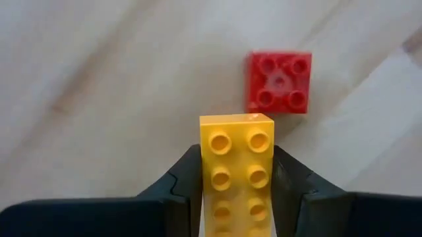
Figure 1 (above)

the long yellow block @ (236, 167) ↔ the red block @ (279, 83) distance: 5 cm
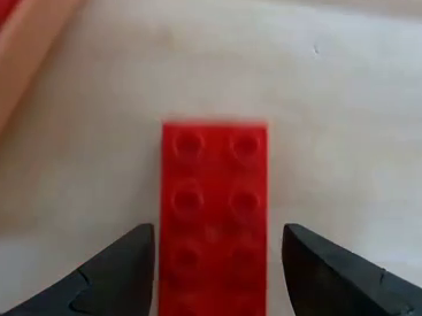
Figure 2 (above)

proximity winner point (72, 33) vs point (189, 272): point (189, 272)
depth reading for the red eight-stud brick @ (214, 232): 11 cm
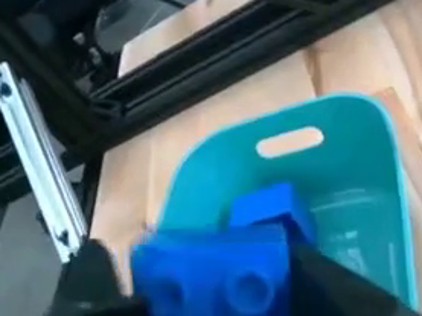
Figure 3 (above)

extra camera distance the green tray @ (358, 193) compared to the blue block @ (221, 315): 16 cm
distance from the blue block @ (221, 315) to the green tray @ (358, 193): 17 cm
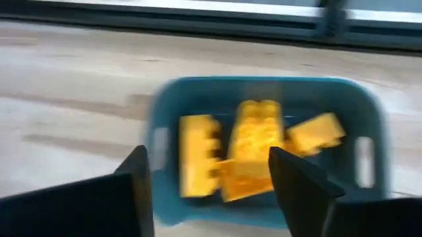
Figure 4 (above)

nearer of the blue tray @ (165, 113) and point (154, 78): the blue tray @ (165, 113)
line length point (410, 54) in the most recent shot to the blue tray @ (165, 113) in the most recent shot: 22 cm
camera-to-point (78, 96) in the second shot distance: 13 cm
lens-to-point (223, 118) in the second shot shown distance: 13 cm
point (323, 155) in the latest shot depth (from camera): 18 cm
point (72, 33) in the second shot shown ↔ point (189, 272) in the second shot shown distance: 9 cm
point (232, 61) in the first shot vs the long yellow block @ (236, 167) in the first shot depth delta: 4 cm
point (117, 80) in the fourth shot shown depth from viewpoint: 24 cm
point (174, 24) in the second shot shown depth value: 14 cm
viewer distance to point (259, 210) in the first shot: 9 cm
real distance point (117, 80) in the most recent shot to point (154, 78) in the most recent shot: 4 cm
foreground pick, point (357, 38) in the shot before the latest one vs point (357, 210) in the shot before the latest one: point (357, 210) in the shot before the latest one
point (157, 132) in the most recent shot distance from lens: 16 cm
